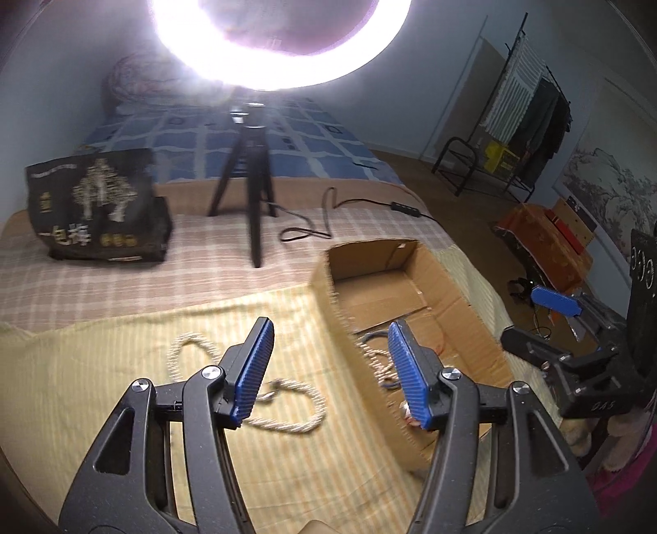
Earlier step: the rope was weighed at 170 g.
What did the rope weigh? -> 170 g
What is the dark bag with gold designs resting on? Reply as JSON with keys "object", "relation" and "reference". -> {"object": "dark bag with gold designs", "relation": "on", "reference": "bed"}
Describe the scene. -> A gripper with blue-padded fingers is held over a bed covered with striped and checked cloths. On the bed are an open cardboard box, a white rope, a dark bag with gold designs and a lit ring light on a stand. Behind them are a clothes rack and a picture on the wall.
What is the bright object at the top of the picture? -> It is a lit ring light.
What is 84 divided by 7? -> 12
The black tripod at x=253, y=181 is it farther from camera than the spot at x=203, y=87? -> no
